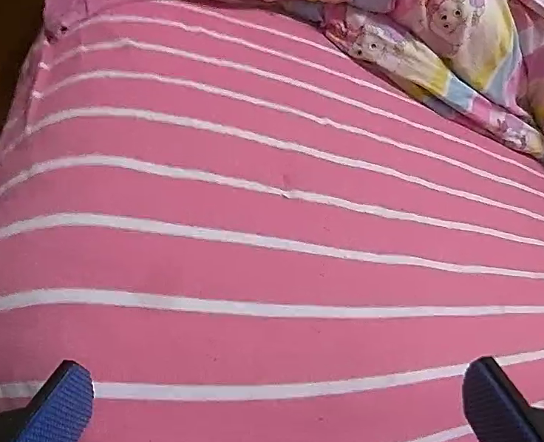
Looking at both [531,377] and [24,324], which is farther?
[531,377]

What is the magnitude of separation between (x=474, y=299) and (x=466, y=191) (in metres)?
0.21

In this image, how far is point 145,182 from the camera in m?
0.39

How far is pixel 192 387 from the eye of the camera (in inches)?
12.05

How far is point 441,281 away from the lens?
0.49 m

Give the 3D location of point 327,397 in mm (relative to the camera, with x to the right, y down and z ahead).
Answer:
(45, 144, 350)

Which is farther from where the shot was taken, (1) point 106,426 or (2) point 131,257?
(2) point 131,257

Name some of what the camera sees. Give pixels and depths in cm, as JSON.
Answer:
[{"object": "pink striped bed", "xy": [281, 257], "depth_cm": 40.6}]

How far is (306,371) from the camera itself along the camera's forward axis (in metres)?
0.35

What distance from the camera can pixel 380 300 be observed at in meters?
0.43

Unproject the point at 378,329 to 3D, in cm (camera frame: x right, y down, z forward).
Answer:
(9.9, 10.1, 40.9)

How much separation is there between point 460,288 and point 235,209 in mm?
287

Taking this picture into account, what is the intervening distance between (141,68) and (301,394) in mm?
379

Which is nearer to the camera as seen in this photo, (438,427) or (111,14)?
(438,427)

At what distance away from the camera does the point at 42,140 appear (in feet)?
1.30

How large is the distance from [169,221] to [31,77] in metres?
0.31

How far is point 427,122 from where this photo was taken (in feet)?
2.39

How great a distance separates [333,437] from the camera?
13.39 inches
